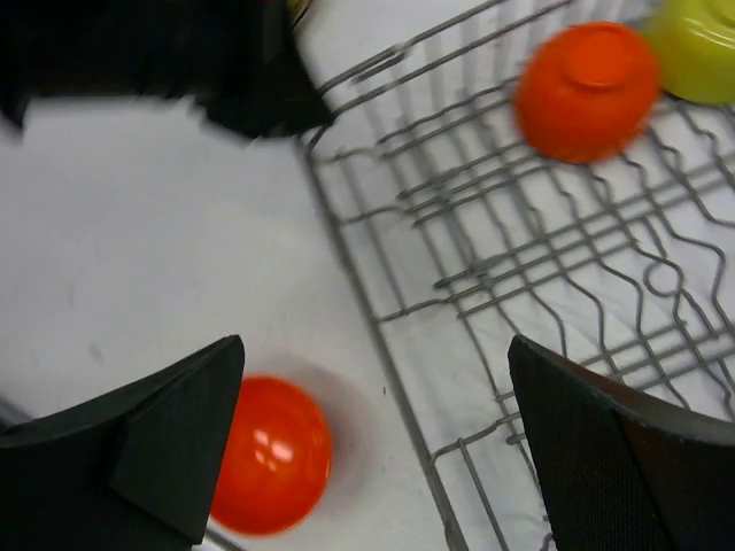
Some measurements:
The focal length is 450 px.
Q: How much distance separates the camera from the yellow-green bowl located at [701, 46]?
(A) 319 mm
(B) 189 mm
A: A
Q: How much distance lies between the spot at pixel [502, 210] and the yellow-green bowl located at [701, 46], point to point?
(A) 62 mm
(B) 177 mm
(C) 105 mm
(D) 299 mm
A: B
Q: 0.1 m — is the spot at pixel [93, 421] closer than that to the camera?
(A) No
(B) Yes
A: B
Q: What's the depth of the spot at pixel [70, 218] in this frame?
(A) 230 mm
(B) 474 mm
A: B
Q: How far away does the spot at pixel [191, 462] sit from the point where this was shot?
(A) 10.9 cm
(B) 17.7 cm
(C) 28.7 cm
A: A
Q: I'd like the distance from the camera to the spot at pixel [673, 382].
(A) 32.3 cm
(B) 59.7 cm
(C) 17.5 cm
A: A
